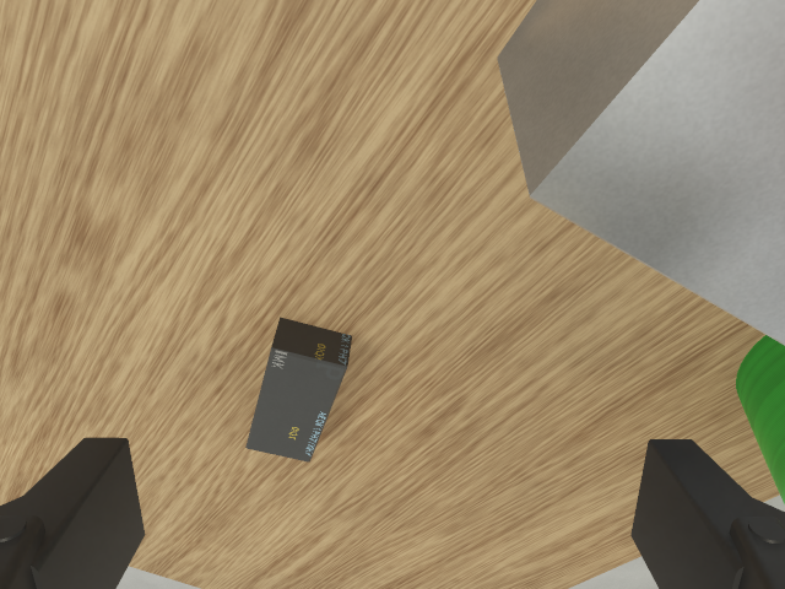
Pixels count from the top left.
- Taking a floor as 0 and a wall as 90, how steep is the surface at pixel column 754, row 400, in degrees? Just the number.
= 87
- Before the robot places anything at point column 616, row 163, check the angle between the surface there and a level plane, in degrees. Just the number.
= 0
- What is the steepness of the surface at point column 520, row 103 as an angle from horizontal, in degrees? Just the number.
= 90
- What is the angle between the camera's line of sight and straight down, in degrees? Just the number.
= 41
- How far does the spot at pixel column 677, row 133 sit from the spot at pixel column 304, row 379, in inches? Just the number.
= 5.5
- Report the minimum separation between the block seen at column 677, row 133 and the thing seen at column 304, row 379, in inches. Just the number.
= 3.9
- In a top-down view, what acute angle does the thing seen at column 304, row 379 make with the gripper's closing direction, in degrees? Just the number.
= 73
